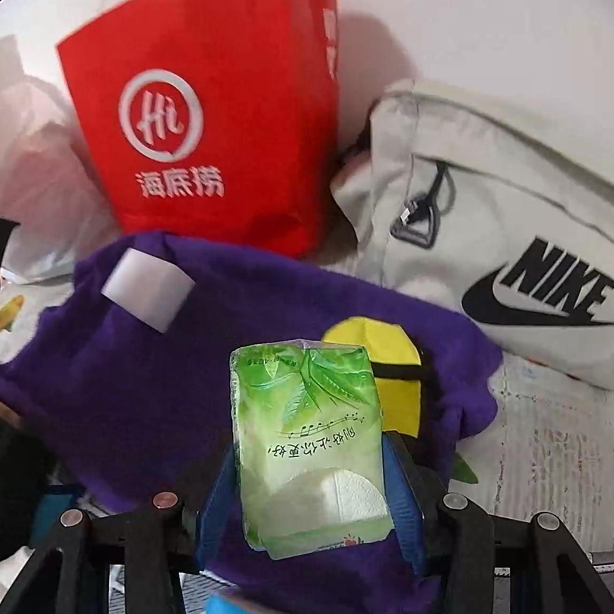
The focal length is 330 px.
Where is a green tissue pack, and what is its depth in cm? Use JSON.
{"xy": [304, 401], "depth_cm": 11.1}
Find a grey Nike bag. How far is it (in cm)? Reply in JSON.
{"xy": [479, 211], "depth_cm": 17.9}
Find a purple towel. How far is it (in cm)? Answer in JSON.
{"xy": [130, 403], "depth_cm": 21.4}
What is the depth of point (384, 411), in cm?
18.2
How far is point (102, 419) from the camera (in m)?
0.205
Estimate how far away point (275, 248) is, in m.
0.274
